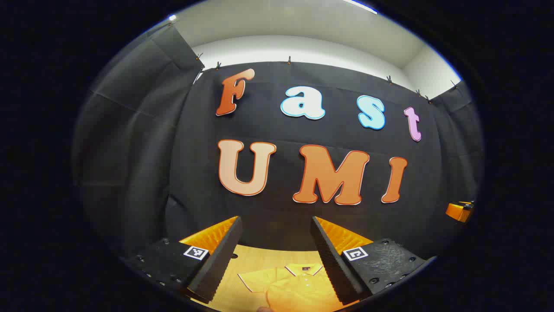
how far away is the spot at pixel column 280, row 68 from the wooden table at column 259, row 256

The distance of the wooden table at column 259, row 256 from the spot at pixel column 280, row 68 is about 1.291 m.

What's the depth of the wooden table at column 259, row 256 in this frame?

Relative to the camera, the wooden table at column 259, row 256 sits at a depth of 0.582 m.

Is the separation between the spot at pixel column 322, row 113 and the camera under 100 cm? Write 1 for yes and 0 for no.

1

